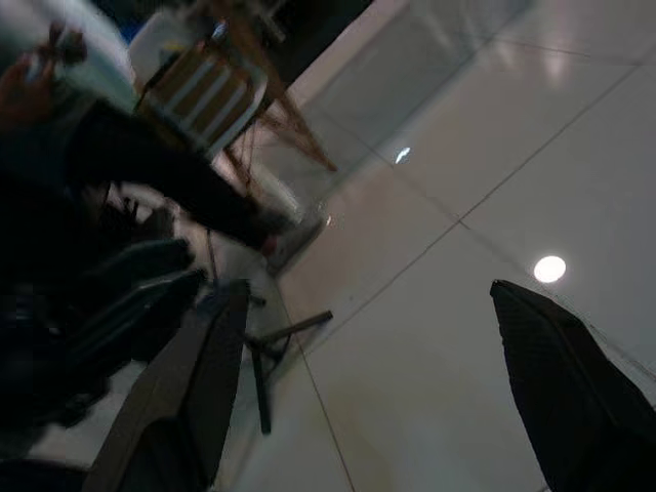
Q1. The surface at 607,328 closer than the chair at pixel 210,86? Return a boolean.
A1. true

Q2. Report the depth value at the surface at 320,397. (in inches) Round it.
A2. approximately 40 in

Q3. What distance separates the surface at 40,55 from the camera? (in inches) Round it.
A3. approximately 37 in

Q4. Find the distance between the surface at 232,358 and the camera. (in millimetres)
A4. approximately 92 mm

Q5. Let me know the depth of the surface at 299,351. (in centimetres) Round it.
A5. approximately 115 cm

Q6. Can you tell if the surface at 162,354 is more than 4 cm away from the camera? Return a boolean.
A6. true

